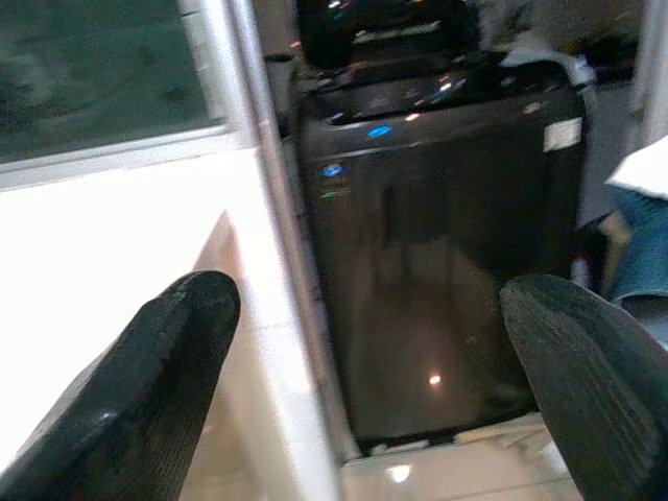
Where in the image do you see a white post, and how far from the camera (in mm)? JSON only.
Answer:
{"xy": [283, 271], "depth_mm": 630}

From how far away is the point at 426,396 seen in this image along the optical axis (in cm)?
97.1

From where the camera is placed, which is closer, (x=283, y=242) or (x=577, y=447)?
(x=577, y=447)

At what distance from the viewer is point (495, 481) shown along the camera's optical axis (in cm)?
86.3

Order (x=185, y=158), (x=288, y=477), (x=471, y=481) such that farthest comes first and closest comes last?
(x=471, y=481), (x=288, y=477), (x=185, y=158)

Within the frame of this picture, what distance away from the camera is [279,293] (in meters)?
0.643

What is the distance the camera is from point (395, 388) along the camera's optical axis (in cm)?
95.3

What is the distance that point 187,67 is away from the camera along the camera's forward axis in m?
0.551

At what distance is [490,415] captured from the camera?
99.3 cm

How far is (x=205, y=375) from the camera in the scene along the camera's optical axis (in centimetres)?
7.7

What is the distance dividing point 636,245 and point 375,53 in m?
0.592

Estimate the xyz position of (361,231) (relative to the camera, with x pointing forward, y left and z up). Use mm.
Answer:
(777, -44, 36)

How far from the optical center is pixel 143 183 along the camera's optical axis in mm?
557

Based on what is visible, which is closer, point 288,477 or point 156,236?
point 156,236

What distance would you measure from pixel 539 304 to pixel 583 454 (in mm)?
27

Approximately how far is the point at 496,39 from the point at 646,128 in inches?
14.28

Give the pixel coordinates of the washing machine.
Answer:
(438, 240)

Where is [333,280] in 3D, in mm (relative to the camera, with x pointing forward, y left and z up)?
(819, 8, -56)

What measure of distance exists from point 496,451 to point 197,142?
859 mm
